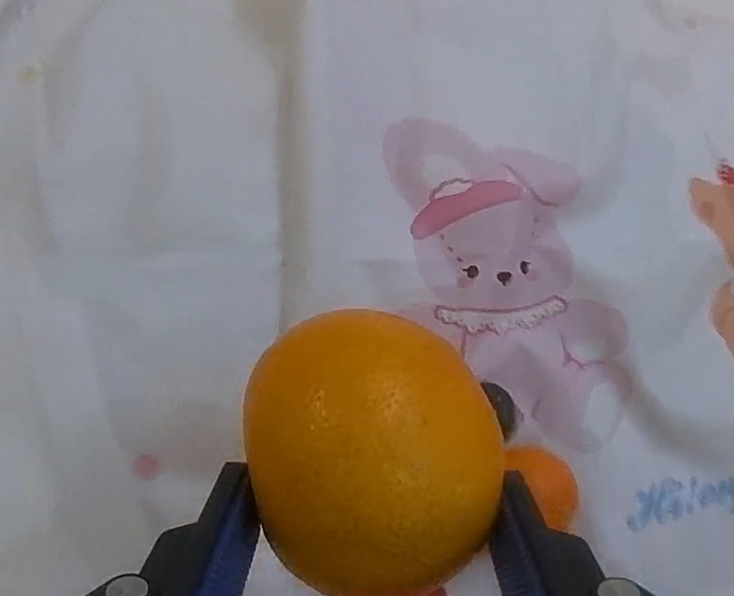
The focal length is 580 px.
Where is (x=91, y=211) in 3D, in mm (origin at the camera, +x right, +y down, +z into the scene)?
(-108, -35, 206)

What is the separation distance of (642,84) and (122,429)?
0.323m

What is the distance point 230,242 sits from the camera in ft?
0.709

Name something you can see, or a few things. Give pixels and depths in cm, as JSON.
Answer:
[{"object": "orange", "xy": [373, 452], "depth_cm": 9.3}]

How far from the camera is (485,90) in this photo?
0.899 ft

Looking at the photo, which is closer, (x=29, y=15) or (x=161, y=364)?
(x=161, y=364)

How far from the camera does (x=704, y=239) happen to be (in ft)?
0.877

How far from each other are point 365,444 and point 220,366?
12.1 cm

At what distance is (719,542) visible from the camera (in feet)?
0.703

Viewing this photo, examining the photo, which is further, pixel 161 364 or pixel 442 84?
pixel 442 84

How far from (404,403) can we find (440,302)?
14.1cm

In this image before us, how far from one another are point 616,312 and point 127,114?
23.4cm

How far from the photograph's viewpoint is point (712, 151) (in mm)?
291

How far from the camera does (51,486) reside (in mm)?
168

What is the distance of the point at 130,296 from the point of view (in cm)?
20.0

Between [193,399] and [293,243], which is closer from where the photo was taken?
[193,399]

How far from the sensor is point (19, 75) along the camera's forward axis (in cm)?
21.7

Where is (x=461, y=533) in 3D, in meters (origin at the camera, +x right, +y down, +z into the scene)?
(0.017, 0.042, 0.096)
